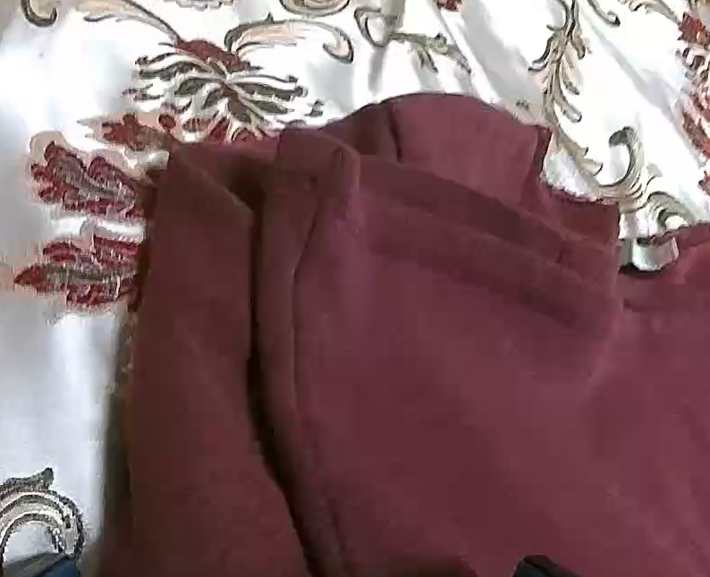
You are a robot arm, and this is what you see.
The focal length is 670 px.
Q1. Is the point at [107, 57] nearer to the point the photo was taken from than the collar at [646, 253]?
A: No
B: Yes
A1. B

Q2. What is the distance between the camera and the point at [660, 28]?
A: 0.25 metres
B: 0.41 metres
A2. B

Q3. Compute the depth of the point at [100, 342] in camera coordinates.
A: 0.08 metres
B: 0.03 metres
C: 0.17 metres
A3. C

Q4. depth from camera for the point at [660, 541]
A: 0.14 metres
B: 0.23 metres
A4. B

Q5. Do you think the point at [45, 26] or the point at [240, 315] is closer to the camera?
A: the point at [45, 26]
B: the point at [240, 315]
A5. B

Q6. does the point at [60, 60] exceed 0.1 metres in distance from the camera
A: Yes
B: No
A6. A

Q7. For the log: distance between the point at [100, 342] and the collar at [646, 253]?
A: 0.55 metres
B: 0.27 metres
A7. B

